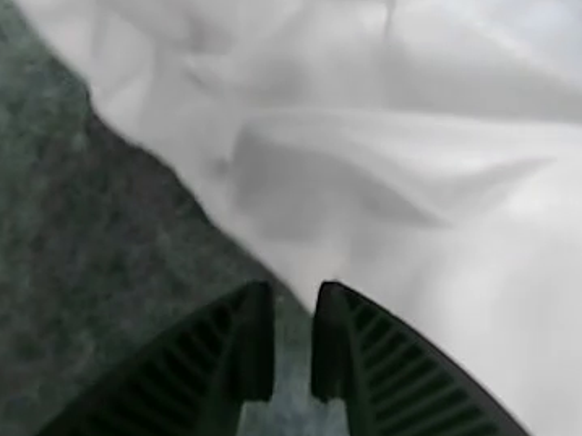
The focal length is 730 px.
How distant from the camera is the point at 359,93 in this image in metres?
0.137

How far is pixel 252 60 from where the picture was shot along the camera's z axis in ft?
0.468

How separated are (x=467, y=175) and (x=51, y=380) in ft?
0.306

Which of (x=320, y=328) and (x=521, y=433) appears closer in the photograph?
(x=521, y=433)

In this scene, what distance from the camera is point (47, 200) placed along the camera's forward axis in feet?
0.537

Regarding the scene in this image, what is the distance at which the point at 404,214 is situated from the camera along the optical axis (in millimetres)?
133

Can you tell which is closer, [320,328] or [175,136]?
[320,328]

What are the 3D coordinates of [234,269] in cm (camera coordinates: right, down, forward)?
(-1.2, 1.1, 15.7)

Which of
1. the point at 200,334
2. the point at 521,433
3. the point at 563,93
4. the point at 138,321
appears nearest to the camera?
the point at 521,433

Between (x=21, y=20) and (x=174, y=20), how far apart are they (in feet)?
0.151

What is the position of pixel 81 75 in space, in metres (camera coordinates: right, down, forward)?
(-0.047, -0.032, 0.168)

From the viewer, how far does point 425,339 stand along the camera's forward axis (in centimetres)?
11.1

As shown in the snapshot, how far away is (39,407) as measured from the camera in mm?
155

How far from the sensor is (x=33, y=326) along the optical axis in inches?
6.25

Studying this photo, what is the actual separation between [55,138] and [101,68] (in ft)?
0.063

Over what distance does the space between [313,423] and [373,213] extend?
0.046 meters

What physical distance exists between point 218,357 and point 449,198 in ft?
0.170

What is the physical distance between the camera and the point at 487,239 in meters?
0.132

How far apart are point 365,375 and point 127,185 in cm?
8.0

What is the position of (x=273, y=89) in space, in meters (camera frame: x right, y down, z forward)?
(-0.003, -0.025, 0.140)

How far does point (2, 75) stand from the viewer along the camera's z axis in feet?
0.559

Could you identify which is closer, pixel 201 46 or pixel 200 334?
pixel 200 334

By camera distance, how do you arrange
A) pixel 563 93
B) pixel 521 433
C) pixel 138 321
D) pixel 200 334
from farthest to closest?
pixel 138 321 → pixel 563 93 → pixel 200 334 → pixel 521 433
